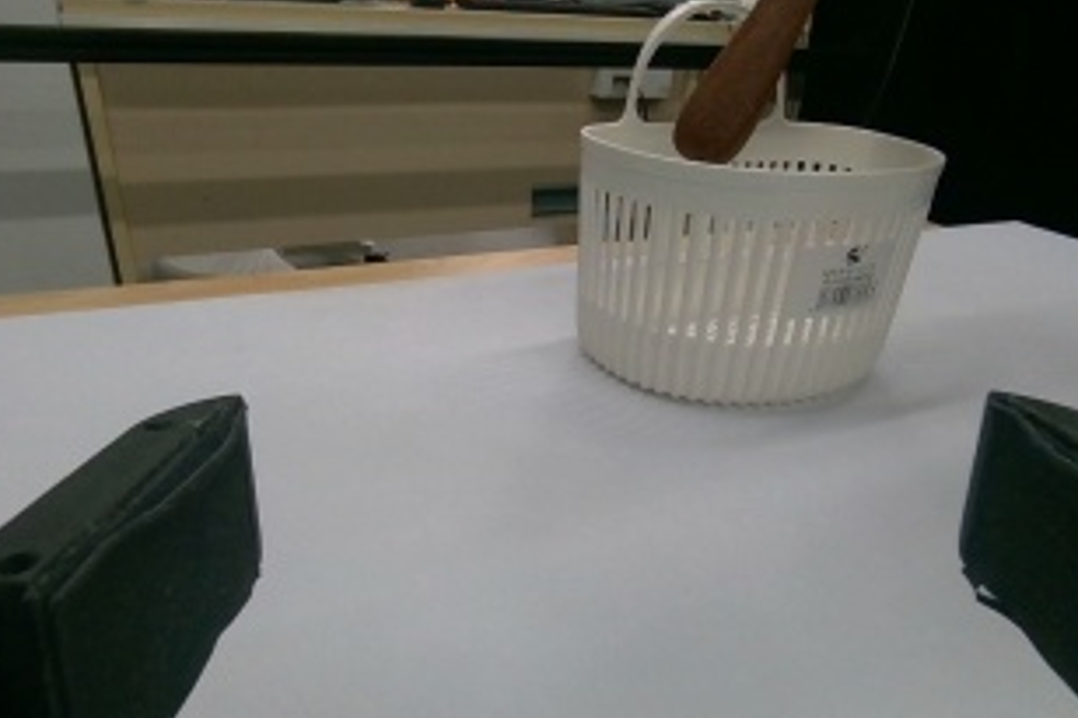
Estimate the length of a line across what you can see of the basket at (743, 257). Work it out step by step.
True span ≈ 14.1 cm
Opposite edges: (583, 161), (905, 268)
Span in the image = sqrt((905 - 583)^2 + (268 - 161)^2) = 339 px
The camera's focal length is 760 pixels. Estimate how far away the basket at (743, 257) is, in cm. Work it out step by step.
Depth = focal length * true span / span in the image = 760 * 14.1 / 339 = 31.6 cm
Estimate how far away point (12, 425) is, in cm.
28.7
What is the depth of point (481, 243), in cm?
157.5
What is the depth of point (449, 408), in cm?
31.6
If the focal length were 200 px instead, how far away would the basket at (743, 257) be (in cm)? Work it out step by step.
Depth = focal length * true span / span in the image = 200 * 14.1 / 339 = 8.3 cm
